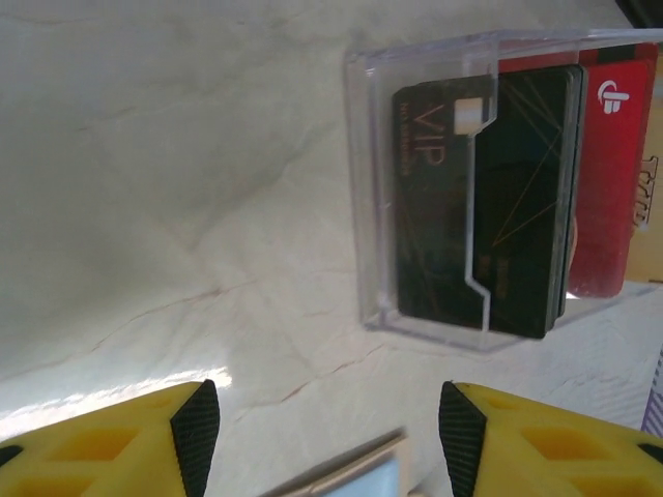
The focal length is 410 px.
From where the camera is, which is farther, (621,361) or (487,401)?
(621,361)

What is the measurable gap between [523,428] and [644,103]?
4.95 inches

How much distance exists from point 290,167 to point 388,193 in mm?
41

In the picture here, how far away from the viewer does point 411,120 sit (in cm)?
14.1

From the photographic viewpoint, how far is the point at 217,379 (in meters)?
0.136

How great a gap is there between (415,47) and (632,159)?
0.087 m

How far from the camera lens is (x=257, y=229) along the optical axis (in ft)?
0.436

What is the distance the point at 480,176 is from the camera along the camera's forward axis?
0.134m

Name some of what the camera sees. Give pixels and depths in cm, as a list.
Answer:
- black cards [487,198]: 13.4 cm
- red card [616,176]: 14.3 cm

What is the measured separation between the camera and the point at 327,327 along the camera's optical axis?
0.158 meters

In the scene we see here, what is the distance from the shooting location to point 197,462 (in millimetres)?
80

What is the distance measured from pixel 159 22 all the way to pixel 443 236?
0.352 feet

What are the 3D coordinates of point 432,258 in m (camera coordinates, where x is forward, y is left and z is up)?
(0.148, -0.039, -0.003)

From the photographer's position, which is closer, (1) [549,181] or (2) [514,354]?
(1) [549,181]

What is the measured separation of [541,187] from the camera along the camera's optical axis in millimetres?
125

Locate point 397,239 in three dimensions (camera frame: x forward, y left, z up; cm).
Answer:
(15.8, -2.8, 0.4)

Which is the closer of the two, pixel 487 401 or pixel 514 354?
pixel 487 401

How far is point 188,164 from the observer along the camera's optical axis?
0.381 ft
